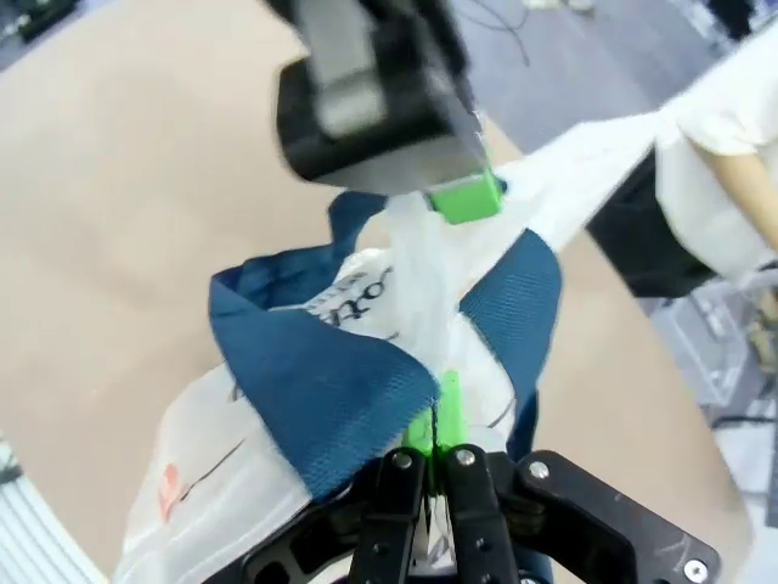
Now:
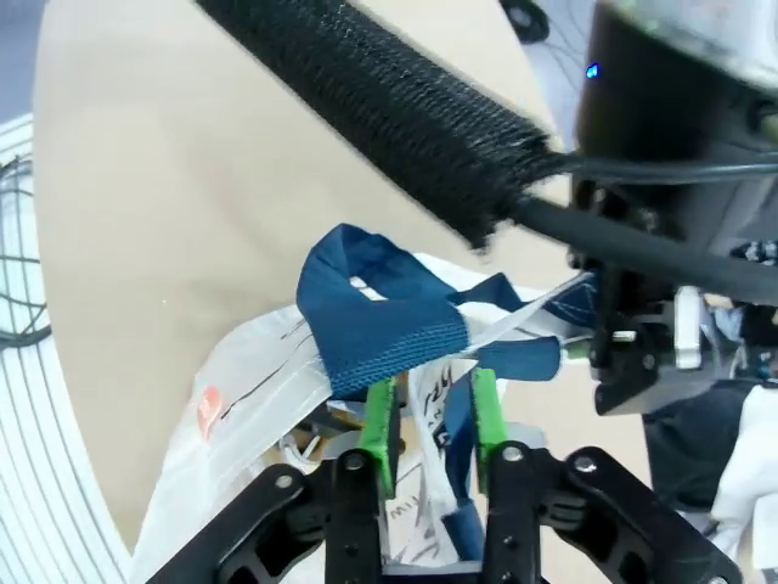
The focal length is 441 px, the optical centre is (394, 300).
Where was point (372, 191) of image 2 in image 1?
[241, 178]
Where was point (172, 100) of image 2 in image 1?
[23, 182]
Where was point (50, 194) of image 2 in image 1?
out of view
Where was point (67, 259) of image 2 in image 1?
out of view
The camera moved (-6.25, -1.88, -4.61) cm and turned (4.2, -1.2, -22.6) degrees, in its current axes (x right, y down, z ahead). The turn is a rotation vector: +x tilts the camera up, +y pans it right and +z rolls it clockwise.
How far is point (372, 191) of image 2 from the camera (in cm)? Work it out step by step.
In image 1: (241, 178)
Lens distortion: too large to triangulate
Depth: about 44.2 cm
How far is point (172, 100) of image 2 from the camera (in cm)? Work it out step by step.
In image 1: (23, 182)
Lens distortion: too large to triangulate
Depth: about 37.9 cm
